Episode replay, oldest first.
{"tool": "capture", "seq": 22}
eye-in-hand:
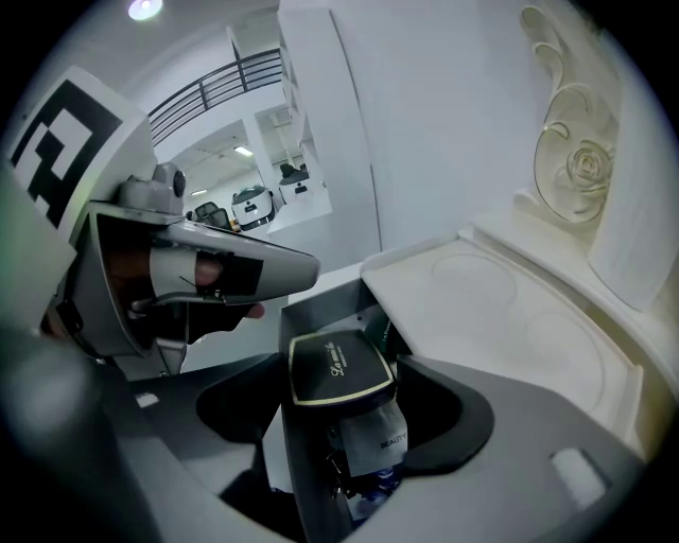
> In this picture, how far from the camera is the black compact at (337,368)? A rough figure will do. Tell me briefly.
Approximately 9 cm.
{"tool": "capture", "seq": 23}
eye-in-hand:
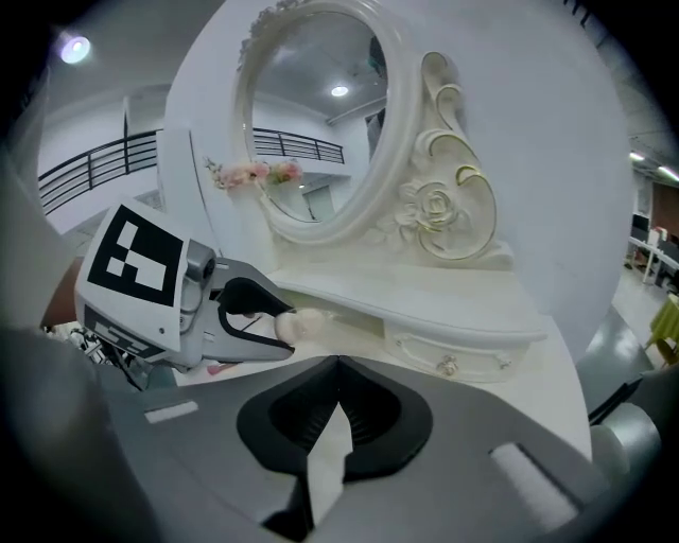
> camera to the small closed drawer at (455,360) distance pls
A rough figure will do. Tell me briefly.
I'd estimate 14 cm.
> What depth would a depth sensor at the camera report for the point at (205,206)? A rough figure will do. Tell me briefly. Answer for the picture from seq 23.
It's about 89 cm away.
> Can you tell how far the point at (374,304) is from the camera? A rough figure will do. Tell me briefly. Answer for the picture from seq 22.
19 cm, roughly.
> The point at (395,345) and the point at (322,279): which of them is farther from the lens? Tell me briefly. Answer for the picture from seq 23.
The farther one is the point at (322,279).
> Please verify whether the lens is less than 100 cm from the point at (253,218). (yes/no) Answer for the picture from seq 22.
No.
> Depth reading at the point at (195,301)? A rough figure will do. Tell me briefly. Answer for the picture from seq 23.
Estimated at 10 cm.
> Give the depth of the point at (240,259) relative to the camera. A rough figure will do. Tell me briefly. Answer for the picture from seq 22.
7 cm or so.
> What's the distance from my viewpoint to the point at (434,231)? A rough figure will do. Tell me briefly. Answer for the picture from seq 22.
46 cm.
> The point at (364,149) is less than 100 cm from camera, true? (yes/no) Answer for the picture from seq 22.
Yes.
